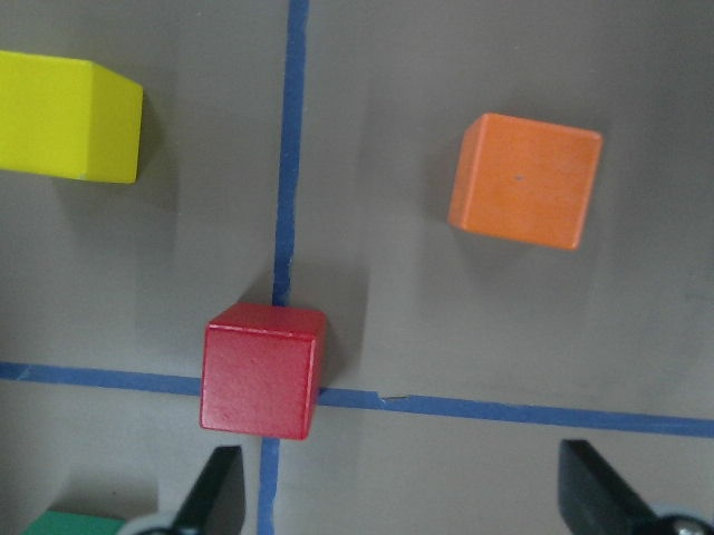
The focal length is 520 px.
Suppose the image is rotated so its right edge becomes the top edge. Would the red block near (x=263, y=350) be below or above the yellow cube near (x=70, y=114)? Answer in JSON. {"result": "above"}
Seen from the camera, does reaching the red block near (x=263, y=350) from its right put the hand between the yellow cube near (x=70, y=114) and the red block near (x=263, y=350)? Answer in JSON. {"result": "no"}
